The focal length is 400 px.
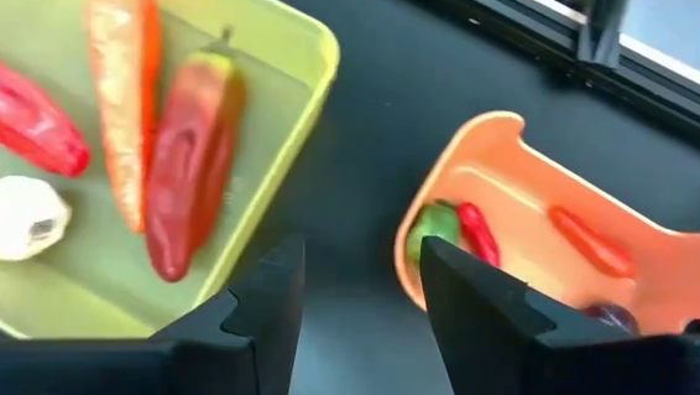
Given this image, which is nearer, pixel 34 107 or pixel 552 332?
pixel 552 332

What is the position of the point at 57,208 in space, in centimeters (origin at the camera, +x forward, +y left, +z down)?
(20.8, 15.6, 0.6)

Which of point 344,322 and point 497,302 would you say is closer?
point 497,302

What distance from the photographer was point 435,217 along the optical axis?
222mm

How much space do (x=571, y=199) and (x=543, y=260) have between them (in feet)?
0.130

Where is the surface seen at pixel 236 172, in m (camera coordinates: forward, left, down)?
(0.242, 0.069, -0.015)

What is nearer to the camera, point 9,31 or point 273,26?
point 273,26

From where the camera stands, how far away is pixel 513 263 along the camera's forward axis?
24.1 centimetres

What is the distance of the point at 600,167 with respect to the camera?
0.259m

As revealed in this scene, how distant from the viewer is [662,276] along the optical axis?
22.4 cm

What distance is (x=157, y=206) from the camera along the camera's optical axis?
20.4 cm

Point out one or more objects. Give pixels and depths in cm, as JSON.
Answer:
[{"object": "bin", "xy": [499, 130], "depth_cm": 20.5}, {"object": "tray", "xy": [311, 55], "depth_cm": 21.3}]

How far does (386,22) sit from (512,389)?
246 millimetres

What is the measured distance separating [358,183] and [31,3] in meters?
0.242

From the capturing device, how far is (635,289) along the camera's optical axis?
0.773 feet

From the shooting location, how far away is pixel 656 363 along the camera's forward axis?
4.2 centimetres

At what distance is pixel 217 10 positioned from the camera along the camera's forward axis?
0.713 feet

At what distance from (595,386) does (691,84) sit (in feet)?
0.947
